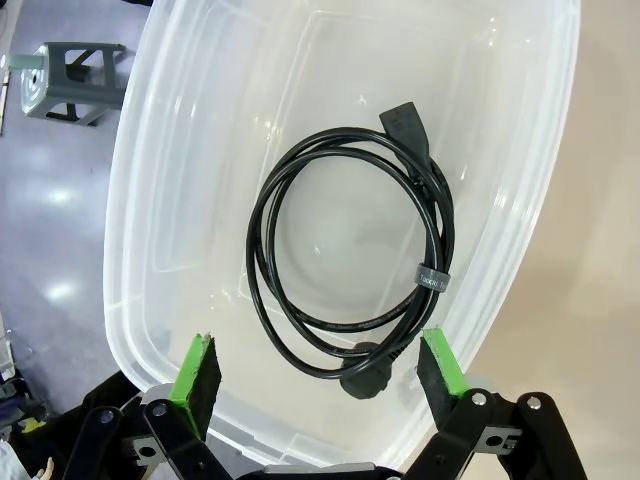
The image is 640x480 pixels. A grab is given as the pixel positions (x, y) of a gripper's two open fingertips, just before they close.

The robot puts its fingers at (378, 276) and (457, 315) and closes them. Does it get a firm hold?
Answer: Yes

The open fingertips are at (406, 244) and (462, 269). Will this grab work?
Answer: Yes

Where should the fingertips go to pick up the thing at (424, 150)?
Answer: [[399, 258], [456, 284]]

